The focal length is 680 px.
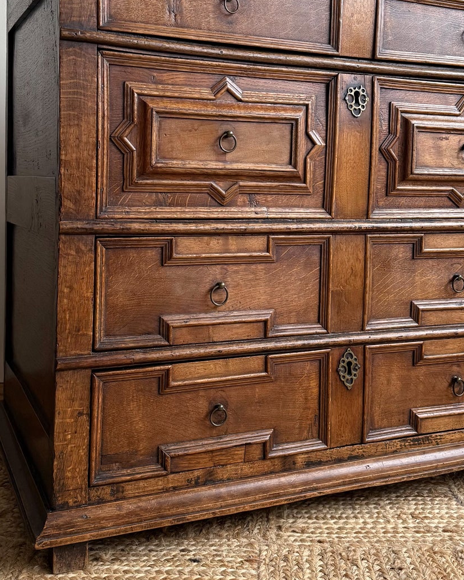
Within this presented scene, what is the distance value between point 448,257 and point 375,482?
20.9 inches

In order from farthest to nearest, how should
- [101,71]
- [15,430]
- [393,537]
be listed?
1. [15,430]
2. [393,537]
3. [101,71]

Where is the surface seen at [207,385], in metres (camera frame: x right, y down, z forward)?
(-0.05, 0.19, 1.39)

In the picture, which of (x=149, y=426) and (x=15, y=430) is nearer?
(x=149, y=426)

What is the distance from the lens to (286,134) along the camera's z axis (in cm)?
137

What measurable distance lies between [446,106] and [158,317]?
0.81 meters

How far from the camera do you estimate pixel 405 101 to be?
1.47 metres

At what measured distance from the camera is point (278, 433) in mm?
1468

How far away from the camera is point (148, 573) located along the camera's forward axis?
4.32 ft

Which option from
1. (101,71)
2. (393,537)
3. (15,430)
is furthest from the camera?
(15,430)

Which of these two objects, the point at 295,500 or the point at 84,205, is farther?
the point at 295,500

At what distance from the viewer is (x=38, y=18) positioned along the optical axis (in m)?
1.38

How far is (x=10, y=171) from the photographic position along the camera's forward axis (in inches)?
69.3

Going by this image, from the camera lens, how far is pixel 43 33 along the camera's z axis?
132 cm

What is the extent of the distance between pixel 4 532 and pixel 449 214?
3.79 feet

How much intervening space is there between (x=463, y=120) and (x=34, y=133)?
0.96m

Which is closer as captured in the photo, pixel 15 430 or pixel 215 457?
pixel 215 457

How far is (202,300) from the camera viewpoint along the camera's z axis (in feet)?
4.48

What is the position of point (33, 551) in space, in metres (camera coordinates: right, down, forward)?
(-0.37, 0.49, 1.36)

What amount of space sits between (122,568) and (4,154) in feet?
4.45

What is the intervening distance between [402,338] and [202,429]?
1.62 ft

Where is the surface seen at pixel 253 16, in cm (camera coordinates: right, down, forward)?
(4, -54, 131)

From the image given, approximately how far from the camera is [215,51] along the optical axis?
128 centimetres
